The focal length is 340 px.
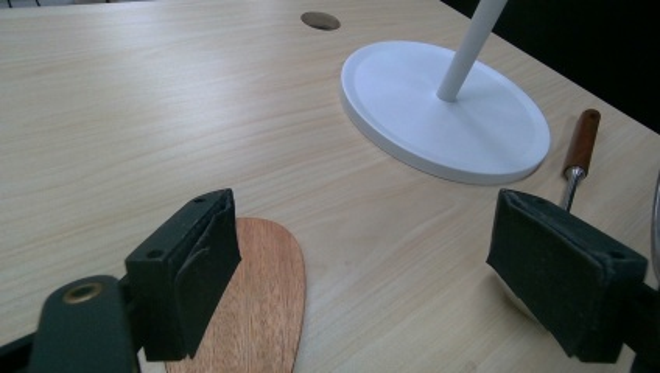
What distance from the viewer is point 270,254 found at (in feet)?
0.626

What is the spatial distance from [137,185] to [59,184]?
4.4 centimetres

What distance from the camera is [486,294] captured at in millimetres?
208

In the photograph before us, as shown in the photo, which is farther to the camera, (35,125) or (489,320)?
(35,125)

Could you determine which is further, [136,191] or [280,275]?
[136,191]

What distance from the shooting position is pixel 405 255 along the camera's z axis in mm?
216

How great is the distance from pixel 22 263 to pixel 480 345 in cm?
24.6

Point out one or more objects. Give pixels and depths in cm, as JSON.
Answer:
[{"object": "brown wooden handle", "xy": [581, 146], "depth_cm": 30.9}]

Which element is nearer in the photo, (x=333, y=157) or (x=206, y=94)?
(x=333, y=157)

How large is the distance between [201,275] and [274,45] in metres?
0.326

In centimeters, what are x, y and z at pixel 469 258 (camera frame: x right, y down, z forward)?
(9.2, 4.8, 22.3)

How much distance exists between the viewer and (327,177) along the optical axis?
0.810 ft

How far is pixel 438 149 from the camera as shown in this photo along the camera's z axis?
27.4 cm

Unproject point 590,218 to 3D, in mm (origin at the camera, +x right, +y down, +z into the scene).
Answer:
(211, 26, 271)

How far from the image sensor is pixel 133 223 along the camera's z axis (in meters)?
0.197

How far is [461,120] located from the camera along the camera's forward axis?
0.309 m

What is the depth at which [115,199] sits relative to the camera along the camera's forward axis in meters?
0.204

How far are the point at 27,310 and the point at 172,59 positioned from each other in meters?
0.229
